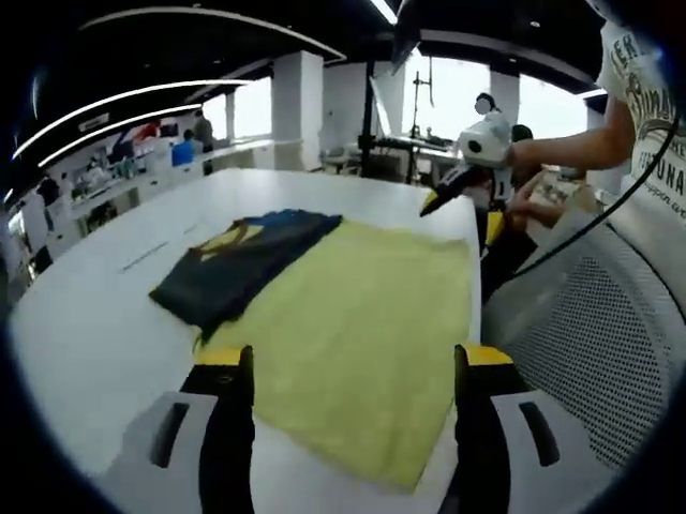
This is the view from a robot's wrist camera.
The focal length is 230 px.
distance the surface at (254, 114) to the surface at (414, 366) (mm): 5712
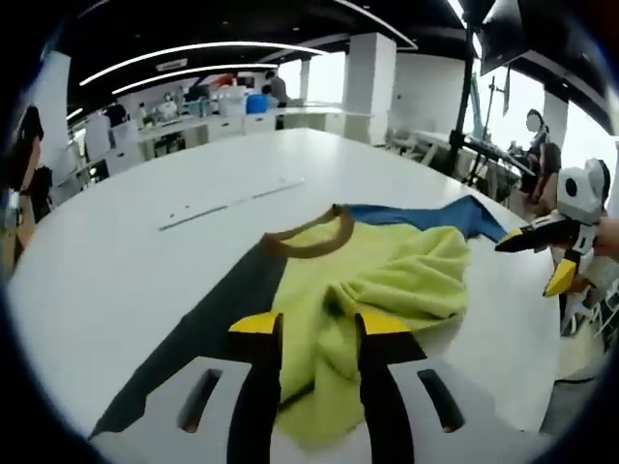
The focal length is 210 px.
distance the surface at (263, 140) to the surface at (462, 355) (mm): 854
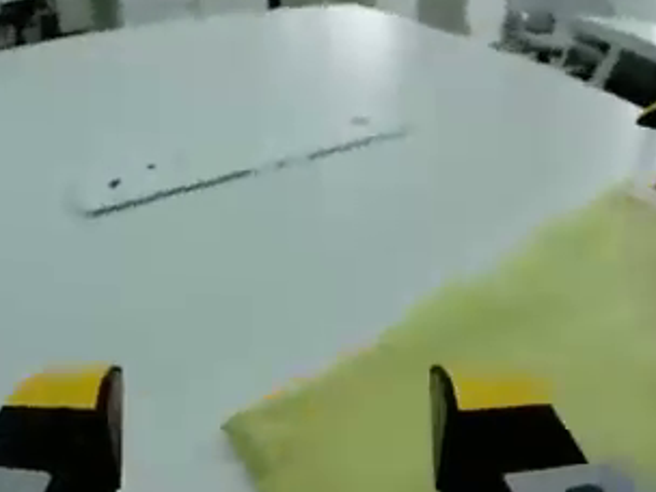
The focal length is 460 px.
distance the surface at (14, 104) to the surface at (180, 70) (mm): 222
